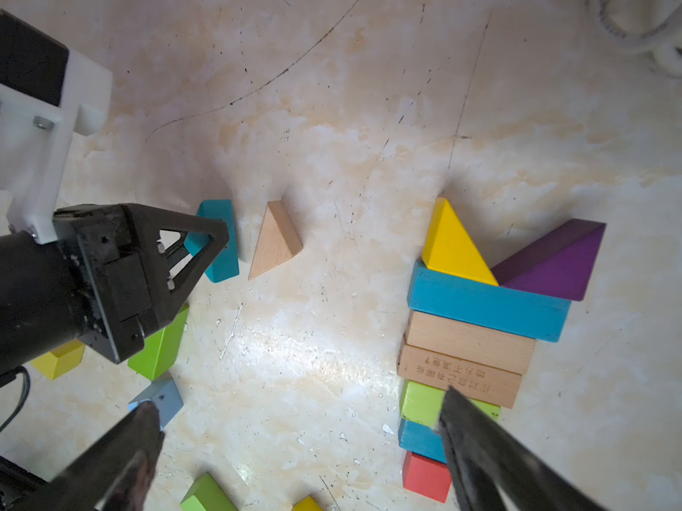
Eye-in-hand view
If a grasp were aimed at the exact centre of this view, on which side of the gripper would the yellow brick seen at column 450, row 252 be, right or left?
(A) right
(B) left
(A)

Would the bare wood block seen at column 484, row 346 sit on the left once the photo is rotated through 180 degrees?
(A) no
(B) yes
(B)

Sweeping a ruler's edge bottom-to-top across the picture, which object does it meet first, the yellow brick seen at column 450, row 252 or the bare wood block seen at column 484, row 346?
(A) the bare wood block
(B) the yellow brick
(A)

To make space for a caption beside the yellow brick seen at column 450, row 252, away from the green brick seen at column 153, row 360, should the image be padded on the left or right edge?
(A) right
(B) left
(A)

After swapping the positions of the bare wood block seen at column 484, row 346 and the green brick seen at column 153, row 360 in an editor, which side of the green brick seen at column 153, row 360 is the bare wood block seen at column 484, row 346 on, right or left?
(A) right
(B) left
(B)

